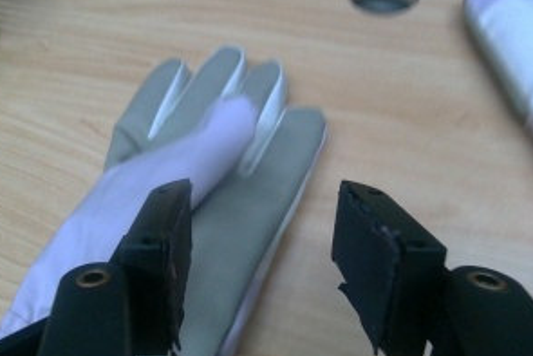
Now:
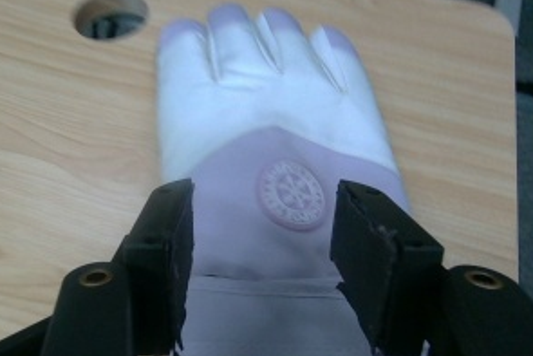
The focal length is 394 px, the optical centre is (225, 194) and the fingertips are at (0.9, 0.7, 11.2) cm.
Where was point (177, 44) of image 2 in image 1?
[502, 4]
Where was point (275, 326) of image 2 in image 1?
out of view
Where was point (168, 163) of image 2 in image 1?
out of view
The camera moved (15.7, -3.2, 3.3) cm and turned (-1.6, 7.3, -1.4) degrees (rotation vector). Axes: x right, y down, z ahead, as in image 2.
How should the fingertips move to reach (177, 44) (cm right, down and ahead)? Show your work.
Same point in image 1: (502, 4)
Lens distortion: small
With the camera's turn undone = (502, 4) rotated by (1.6, -7.3, 1.4) degrees = (440, 11)
Shift in x = 440 - 177 = 263 px
Pixels from centre = 440 - 225 = 215 px
Depth = (focal length × move right - pixels from centre × move ahead) / shift = (394 × 15.7 - 215 × 3.3) / 263 = (6185.8 - 709.5) / 263 = 5476.3 / 263 = 20.8 cm
Right of the camera = (x - centre x) × depth / focal length = (177 - 225) × 20.8 / 394 = -2.5 cm
Down from the camera = (y - centre y) × depth / focal length = (44 - 194) × 20.8 / 394 = -7.9 cm
From the fingertips = (right, down, depth) - fingertips = (-2.5, -7.9, 20.8) - (0.9, 0.7, 11.2) = (-3.4, -8.6, 9.6) cm
Between the fingers? no
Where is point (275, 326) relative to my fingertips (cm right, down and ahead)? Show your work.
Same point in image 1: out of view, so can't triangulate
Depth ≈ 11.0 cm
Right of the camera = (x - centre x) × depth / focal length = (275 - 225) × 11.0 / 394 = 1.4 cm
Down from the camera = (y - centre y) × depth / focal length = (326 - 194) × 11.0 / 394 = 3.7 cm
From the fingertips = (right, down, depth) - fingertips = (1.4, 3.7, 11.0) - (0.9, 0.7, 11.2) = (0.5, 3.0, -0.2) cm
Between the fingers? no
